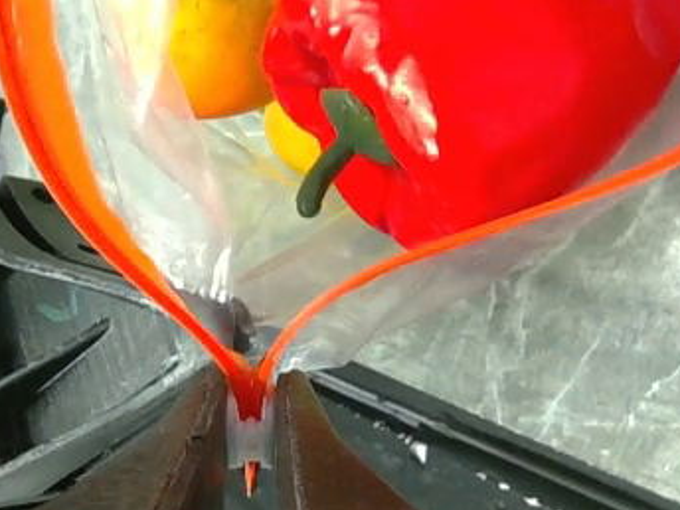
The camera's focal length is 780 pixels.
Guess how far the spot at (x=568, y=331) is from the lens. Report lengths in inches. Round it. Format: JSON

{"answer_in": 11}

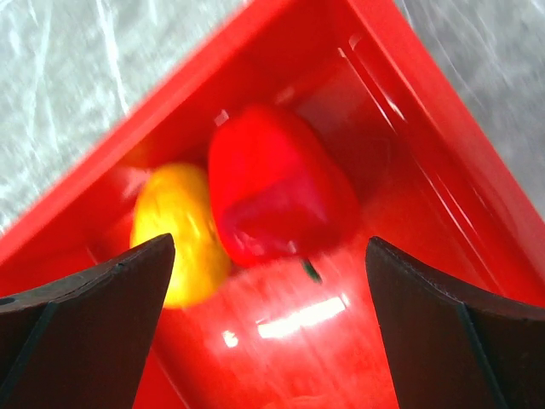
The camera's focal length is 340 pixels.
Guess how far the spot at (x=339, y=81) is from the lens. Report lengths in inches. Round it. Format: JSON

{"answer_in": 8}

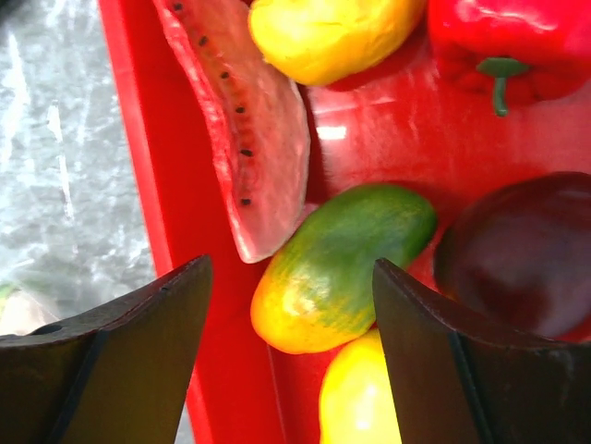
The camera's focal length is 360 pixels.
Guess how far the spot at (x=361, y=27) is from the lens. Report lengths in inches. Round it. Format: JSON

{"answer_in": 6}

